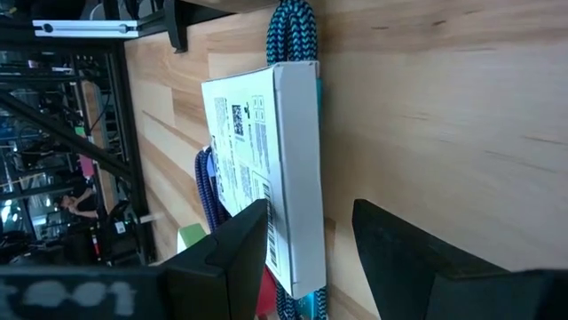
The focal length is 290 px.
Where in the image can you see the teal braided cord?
(291, 26)

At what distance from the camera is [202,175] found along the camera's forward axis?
8.83 inches

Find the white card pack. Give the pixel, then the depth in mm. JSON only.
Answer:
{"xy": [265, 169], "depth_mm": 107}

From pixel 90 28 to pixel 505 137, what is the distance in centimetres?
47.3

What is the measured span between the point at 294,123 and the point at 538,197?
0.07m

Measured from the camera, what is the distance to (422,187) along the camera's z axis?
0.10 metres

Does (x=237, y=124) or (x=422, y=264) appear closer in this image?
(x=422, y=264)

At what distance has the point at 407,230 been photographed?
0.257 ft

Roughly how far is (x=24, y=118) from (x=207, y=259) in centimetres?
51.8

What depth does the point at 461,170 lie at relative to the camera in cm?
8.7

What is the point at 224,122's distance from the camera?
0.15 meters

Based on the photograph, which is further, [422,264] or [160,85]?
[160,85]

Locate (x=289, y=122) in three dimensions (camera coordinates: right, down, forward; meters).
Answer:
(0.001, -0.013, 0.093)

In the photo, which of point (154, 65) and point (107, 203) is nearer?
point (154, 65)

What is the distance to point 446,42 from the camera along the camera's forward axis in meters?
0.08

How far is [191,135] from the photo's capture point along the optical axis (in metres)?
0.28

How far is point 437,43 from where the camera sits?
3.35 inches

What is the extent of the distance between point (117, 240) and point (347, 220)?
0.56 m

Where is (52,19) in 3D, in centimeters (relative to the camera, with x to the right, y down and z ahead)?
(-34.0, -21.0, 41.5)
